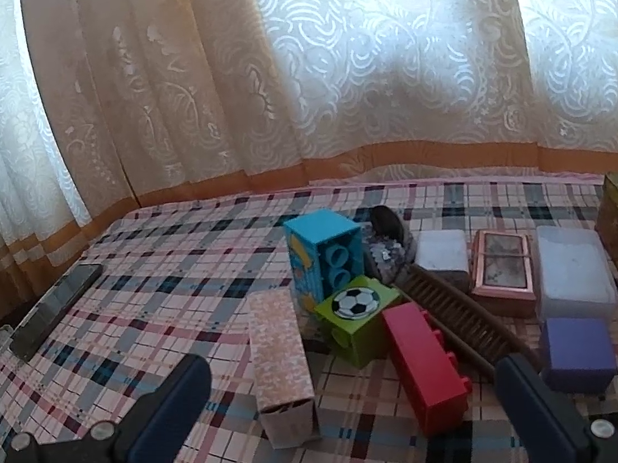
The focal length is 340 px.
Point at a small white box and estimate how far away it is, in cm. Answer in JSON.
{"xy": [443, 252], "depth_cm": 23.1}
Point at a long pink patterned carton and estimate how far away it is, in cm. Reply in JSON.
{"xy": [283, 369], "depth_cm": 14.5}
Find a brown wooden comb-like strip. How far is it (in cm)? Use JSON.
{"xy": [451, 319], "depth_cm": 18.2}
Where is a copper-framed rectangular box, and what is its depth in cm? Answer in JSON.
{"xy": [504, 272], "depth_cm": 20.8}
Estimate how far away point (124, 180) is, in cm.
47.2
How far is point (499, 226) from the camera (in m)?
0.28
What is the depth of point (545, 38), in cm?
25.7
